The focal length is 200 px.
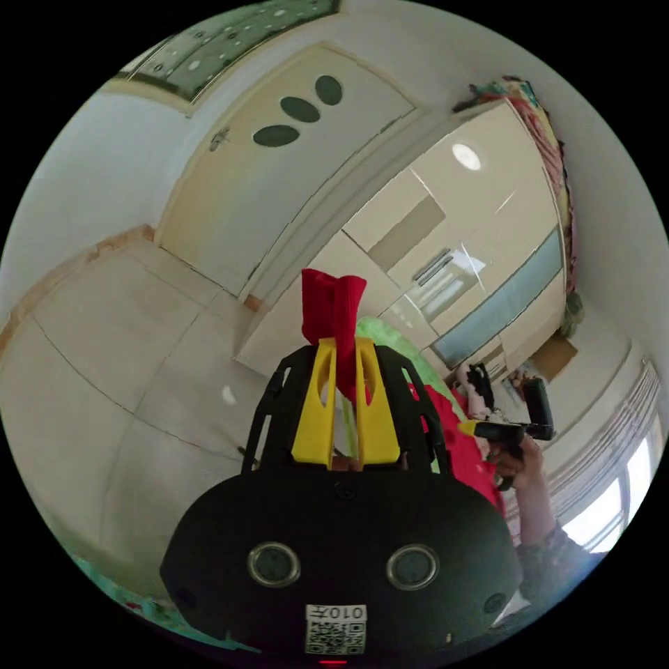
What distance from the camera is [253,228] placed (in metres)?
1.32

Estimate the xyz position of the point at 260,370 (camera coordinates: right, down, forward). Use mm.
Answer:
(-584, 217, 1407)

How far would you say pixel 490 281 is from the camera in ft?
3.41

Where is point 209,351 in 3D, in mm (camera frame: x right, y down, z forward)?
(-958, 74, 1283)

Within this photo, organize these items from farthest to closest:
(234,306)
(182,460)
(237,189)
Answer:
(234,306), (237,189), (182,460)

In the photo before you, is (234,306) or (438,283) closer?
(438,283)

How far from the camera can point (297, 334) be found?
1.19 metres

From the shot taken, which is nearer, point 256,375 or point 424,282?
point 424,282

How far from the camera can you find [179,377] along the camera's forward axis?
102.7cm

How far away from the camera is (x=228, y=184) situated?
3.440 ft

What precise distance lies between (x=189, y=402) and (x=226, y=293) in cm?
111.0

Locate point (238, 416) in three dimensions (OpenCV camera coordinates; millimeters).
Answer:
(-666, 503, 1168)

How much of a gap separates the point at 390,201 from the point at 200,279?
1761 millimetres

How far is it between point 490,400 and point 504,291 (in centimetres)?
93.9

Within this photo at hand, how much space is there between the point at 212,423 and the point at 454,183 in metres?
1.91

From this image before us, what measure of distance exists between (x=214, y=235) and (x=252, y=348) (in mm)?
1030

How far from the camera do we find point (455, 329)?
4.158 ft

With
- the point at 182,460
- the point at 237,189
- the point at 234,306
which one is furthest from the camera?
the point at 234,306

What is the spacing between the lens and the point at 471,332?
1313 mm

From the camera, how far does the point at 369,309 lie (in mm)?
1092

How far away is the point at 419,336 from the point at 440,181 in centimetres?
95.2

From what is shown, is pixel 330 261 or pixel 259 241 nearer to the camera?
pixel 330 261

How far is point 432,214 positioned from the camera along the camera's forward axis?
0.78 meters
